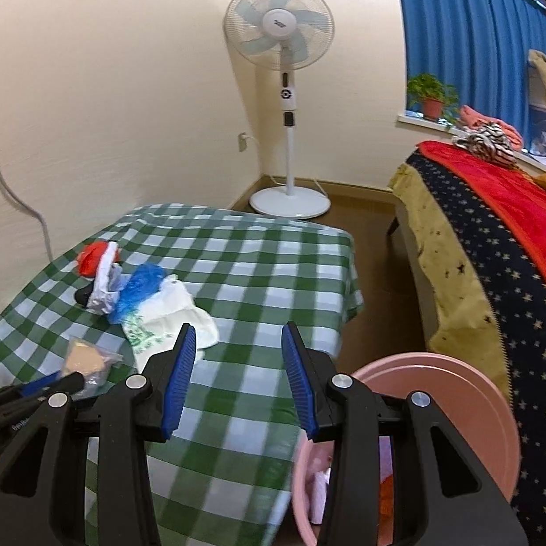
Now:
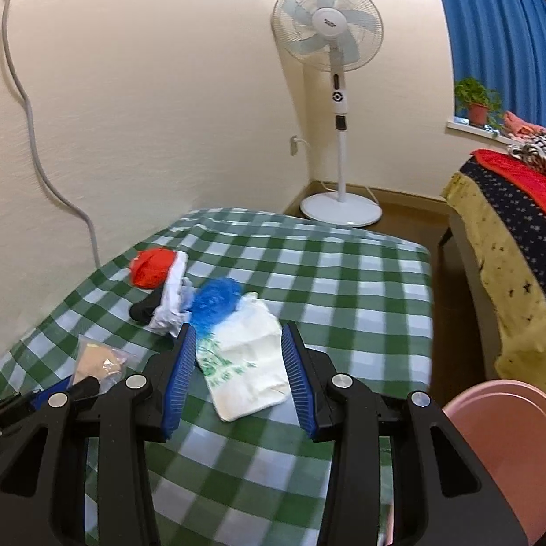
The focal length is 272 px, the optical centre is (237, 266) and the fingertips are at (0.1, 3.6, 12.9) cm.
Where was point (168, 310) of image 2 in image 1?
[98, 290]
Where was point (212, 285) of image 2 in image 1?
[140, 270]
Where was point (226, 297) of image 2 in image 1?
[149, 278]
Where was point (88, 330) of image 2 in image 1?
[41, 314]
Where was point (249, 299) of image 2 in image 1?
[169, 280]
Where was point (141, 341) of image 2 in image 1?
[84, 321]
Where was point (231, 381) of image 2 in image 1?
[151, 349]
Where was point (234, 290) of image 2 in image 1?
[156, 273]
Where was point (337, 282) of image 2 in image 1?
[254, 265]
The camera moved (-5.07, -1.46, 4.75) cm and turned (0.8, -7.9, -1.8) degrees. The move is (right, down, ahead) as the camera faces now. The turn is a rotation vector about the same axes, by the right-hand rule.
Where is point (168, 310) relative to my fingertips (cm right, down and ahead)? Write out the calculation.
Same point in image 1: (98, 290)
Lens distortion: too large to triangulate
Depth by eye ≈ 23.7 cm
Right of the camera ≈ -6.3 cm
Down from the camera ≈ 4.0 cm
From the fingertips = (right, down, depth) − fingertips = (-6.3, 4.0, 23.7) − (0.1, 3.6, 12.9) = (-6.4, 0.4, 10.8) cm
If I closed now, would that point be between the fingertips? no
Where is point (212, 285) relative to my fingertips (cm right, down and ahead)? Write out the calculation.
Same point in image 1: (140, 270)
Lens distortion: too large to triangulate
Depth by eye ≈ 29.6 cm
Right of the camera = (x − centre x) × depth ÷ focal length = (212 − 237) × 29.6 ÷ 272 = -2.7 cm
Down from the camera = (y − centre y) × depth ÷ focal length = (285 − 266) × 29.6 ÷ 272 = 2.1 cm
From the fingertips = (right, down, depth) − fingertips = (-2.7, 2.1, 29.6) − (0.1, 3.6, 12.9) = (-2.8, -1.5, 16.7) cm
If I closed now, would that point be between the fingertips? no
